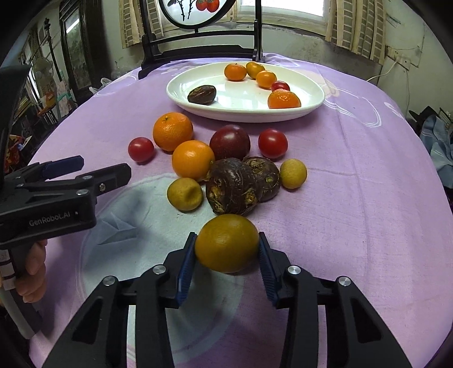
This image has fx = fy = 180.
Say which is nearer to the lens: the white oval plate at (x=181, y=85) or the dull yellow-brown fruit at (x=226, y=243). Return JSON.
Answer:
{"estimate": "dull yellow-brown fruit"}
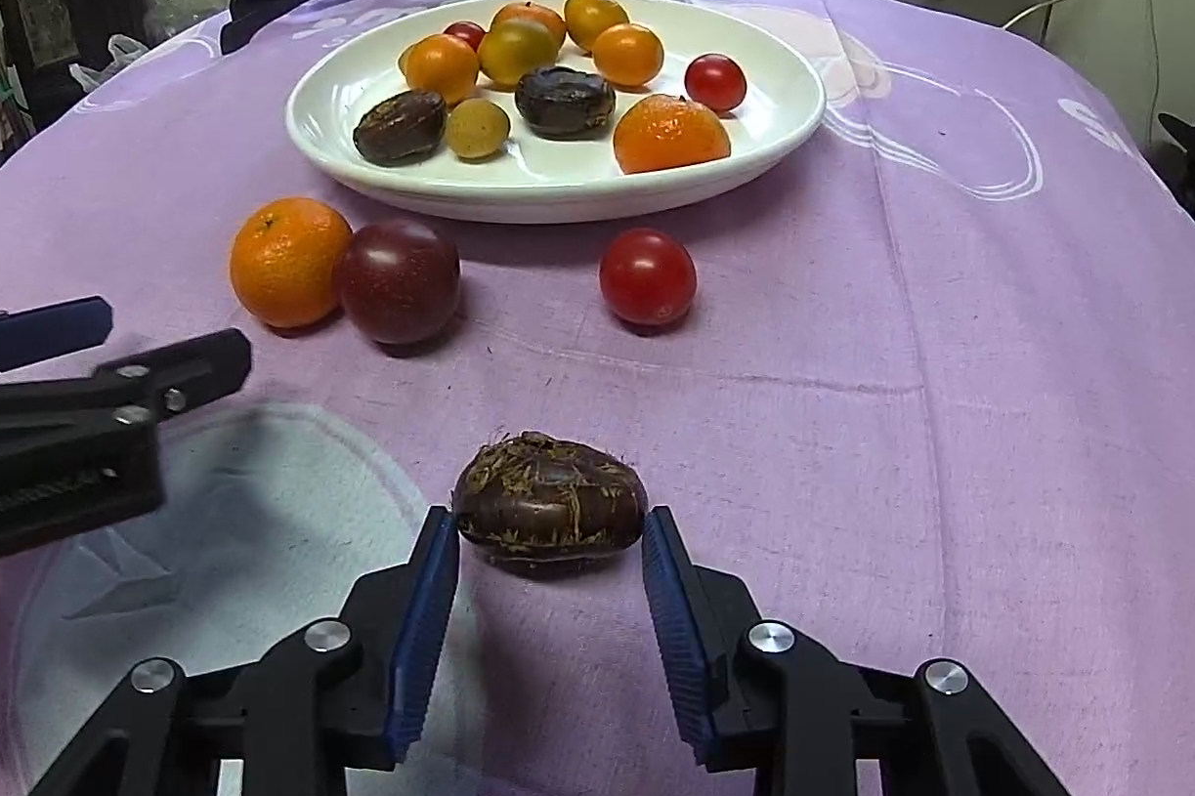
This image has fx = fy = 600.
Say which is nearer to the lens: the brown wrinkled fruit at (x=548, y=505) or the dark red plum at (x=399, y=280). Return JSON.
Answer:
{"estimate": "brown wrinkled fruit"}
